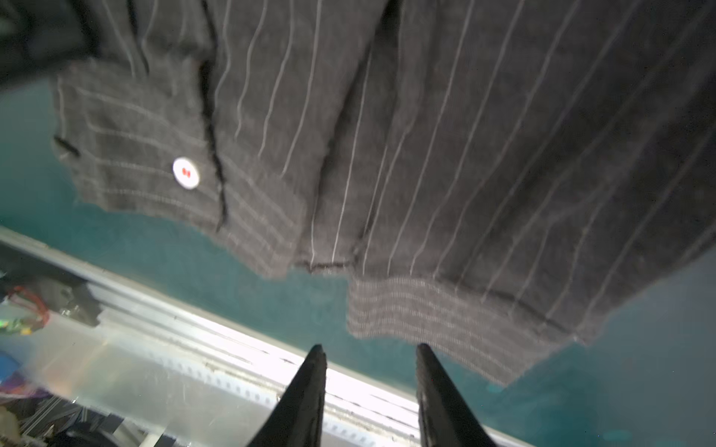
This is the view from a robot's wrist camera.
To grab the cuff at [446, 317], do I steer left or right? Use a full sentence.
To bring the tool in line with the cuff at [446, 317], nudge it right.
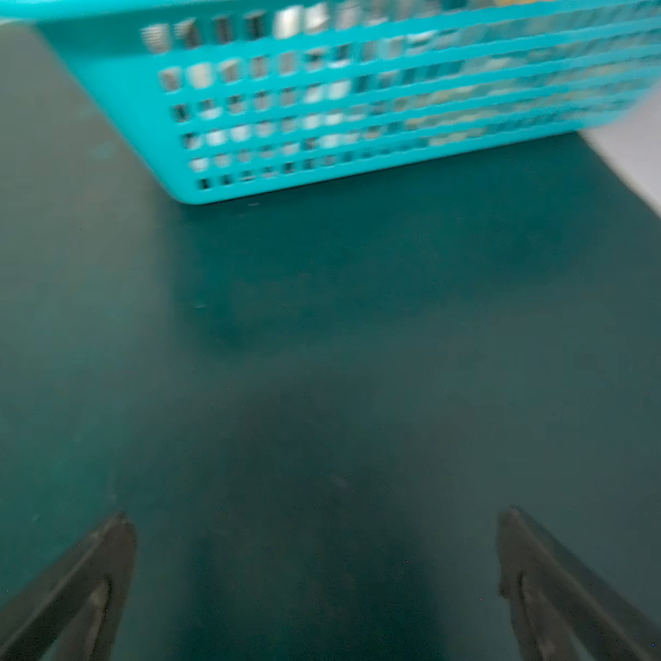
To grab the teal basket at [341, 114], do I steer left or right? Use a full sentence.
To bring the tool in line with the teal basket at [341, 114], nudge it right.
